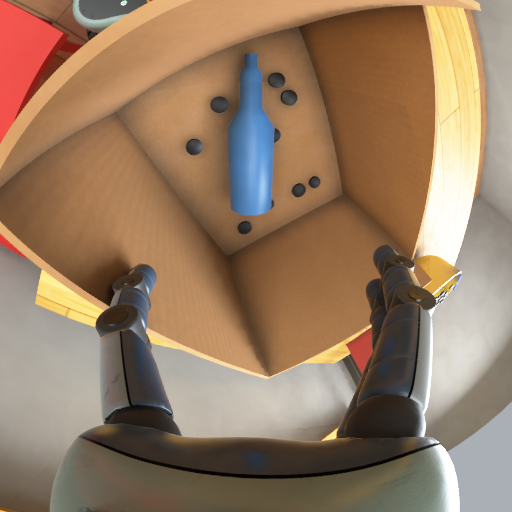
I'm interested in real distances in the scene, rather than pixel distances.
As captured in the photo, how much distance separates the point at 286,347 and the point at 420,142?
321 millimetres

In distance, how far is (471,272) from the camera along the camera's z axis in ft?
6.885

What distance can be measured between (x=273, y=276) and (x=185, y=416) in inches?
29.58

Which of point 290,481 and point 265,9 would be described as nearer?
point 290,481

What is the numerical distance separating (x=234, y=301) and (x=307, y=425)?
1.452 metres

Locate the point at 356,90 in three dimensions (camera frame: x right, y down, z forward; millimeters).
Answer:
(129, -212, 209)

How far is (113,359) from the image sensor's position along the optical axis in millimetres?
55

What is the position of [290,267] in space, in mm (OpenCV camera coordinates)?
(62, 21, 393)

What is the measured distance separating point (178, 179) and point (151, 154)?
61 millimetres

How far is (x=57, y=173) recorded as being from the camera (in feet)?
0.297

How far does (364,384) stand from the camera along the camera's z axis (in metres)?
0.044

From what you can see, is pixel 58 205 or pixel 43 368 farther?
pixel 43 368

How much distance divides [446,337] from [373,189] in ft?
10.383

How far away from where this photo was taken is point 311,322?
0.319m

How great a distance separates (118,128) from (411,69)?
0.326 meters

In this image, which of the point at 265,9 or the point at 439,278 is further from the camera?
the point at 439,278

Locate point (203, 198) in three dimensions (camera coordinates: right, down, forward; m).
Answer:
(-0.089, -0.098, 0.361)

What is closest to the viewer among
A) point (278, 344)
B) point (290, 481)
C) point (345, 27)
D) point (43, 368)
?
point (290, 481)

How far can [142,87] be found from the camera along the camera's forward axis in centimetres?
16.7

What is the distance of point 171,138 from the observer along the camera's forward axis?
274 millimetres

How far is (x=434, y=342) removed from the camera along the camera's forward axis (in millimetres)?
2146

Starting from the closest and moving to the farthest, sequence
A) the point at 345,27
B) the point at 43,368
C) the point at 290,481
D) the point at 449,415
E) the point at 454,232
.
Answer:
the point at 290,481
the point at 345,27
the point at 43,368
the point at 454,232
the point at 449,415

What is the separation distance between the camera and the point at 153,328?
0.416 ft
